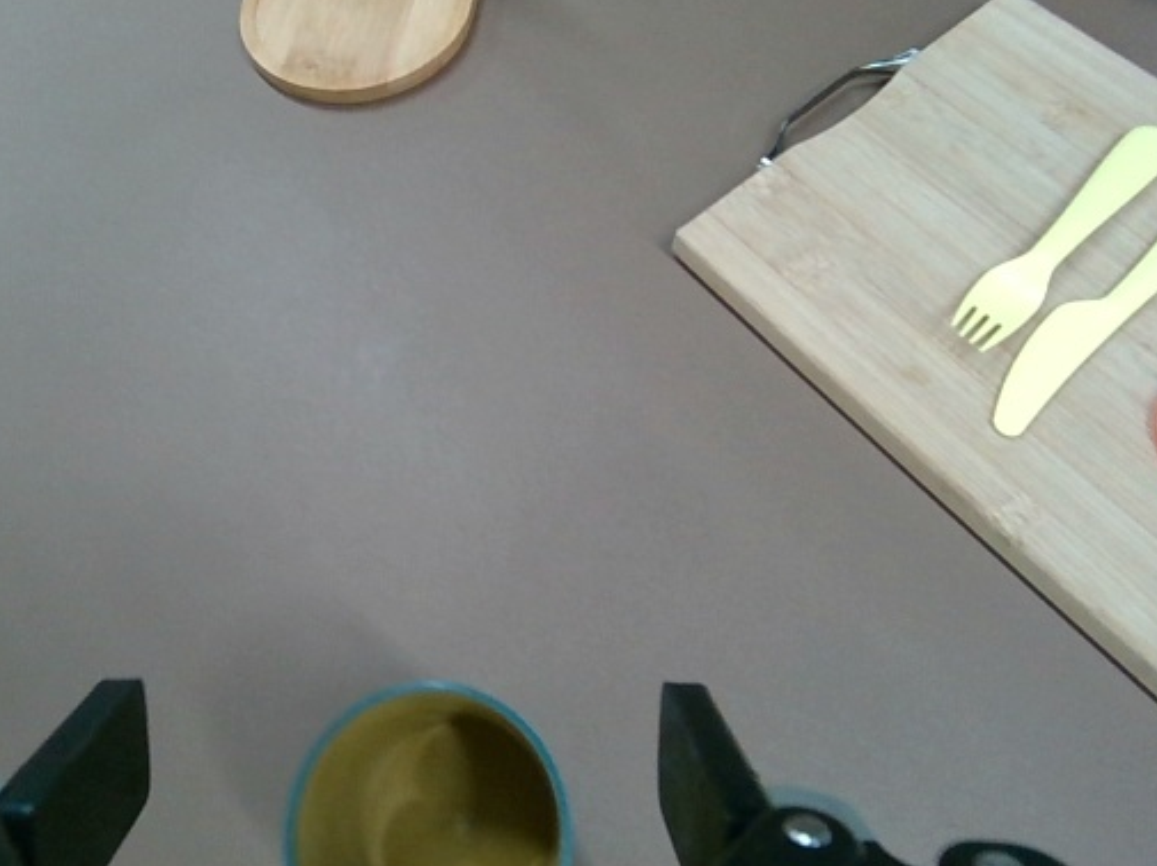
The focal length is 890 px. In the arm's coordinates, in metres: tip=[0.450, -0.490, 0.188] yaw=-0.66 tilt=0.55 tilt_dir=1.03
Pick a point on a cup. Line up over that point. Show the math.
Cup: pixel (431, 814)
Where the gripper would land: (474, 785)
Gap right in the picture ≈ -0.016 m
Gap up in the picture ≈ -0.010 m
Picture right, in the arm's axes = (cos(yaw), sin(yaw)) = (cos(-0.66), sin(-0.66)) = (0.790, -0.613)
Picture up, in the arm's axes = (-sin(yaw), cos(yaw)) = (0.613, 0.790)
Move = gap right · picture right + gap up · picture up = -0.016 · (0.790, -0.613) + (-0.010) · (0.613, 0.790) = (-0.019, 0.002) m
Goal = tip + move = (0.450, -0.490) + (-0.019, 0.002) = (0.431, -0.488) m
Length of the move = √((-0.019)² + 0.002²) = 0.019 m
Lined up already (within 0.02 m)? 0.019 < 0.02, so yes
